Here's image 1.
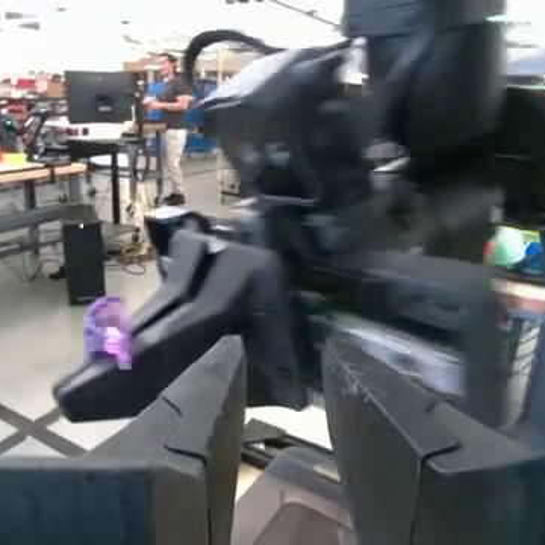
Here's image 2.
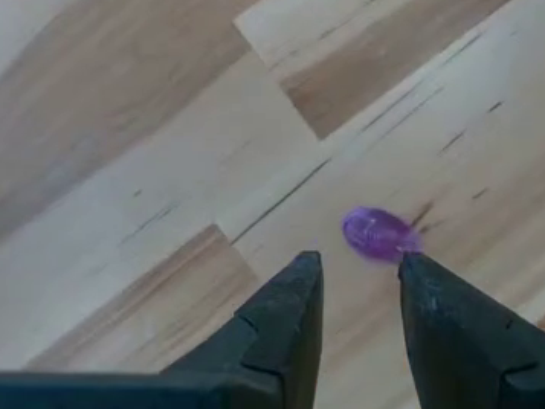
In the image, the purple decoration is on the right.
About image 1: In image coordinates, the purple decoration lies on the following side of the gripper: left.
